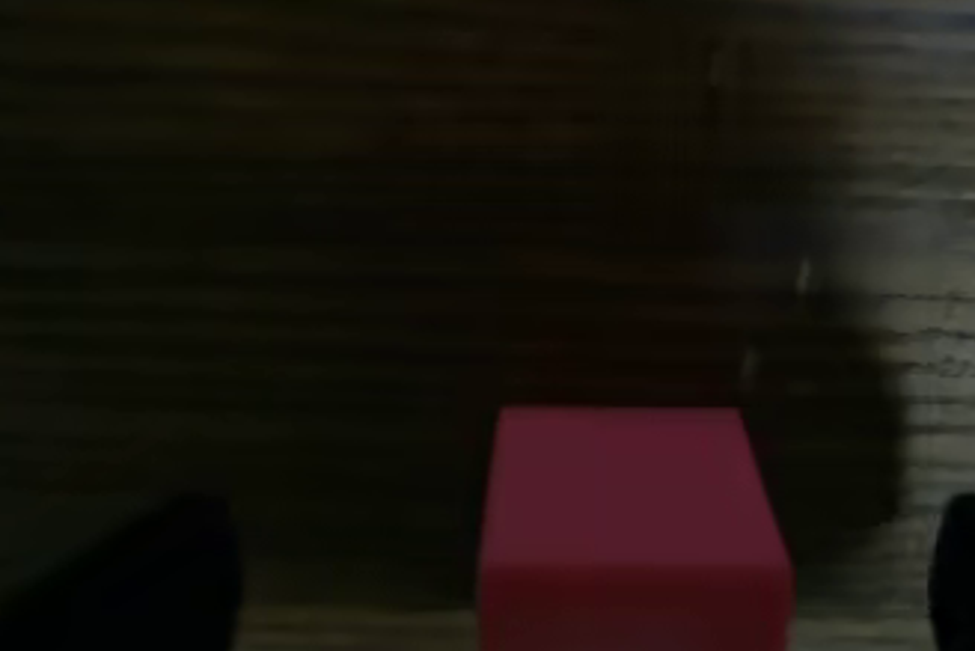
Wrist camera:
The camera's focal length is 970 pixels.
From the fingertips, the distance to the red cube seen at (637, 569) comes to 1.9 cm.
